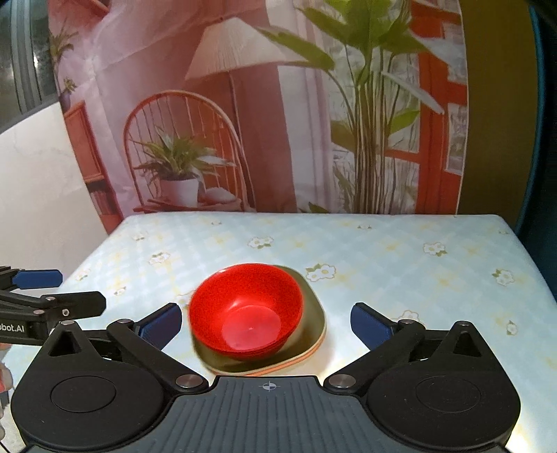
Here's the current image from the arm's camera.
Out of the worktop near <400, 279> and the printed backdrop near <278, 122>, the one further from the camera is the printed backdrop.
Looking through the camera, the spot at pixel <434, 385> is about 4.7 centimeters away.
Given the spot at pixel <410, 258> and the spot at pixel <345, 162>, the farther one from the lens is the spot at pixel <345, 162>.
